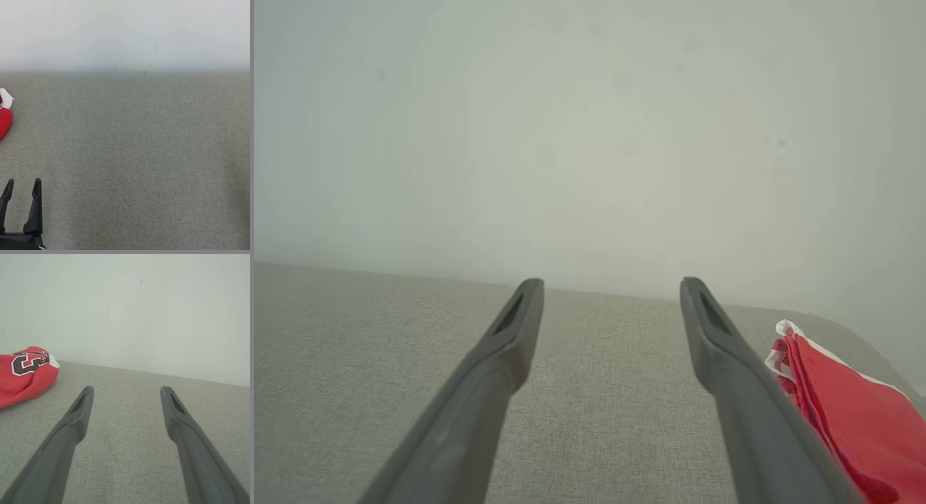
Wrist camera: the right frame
farther object (the surface at x=651, y=424 | the surface at x=720, y=338): surface at x=651, y=424
more remote of the red cloth near x=863, y=419 and the surface at x=661, y=115: surface at x=661, y=115
foreground pick, the surface at x=480, y=220 vs the surface at x=798, y=123: surface at x=798, y=123
the surface at x=323, y=116 depth (from camera) (cm): 49.7
3D distance between the surface at x=661, y=115 and the red cloth near x=863, y=419 (cm): 39.6
estimated 3D distance, the surface at x=720, y=338 to the surface at x=323, y=116 (cm): 61.4
the surface at x=473, y=176 camera depth (cm): 51.3
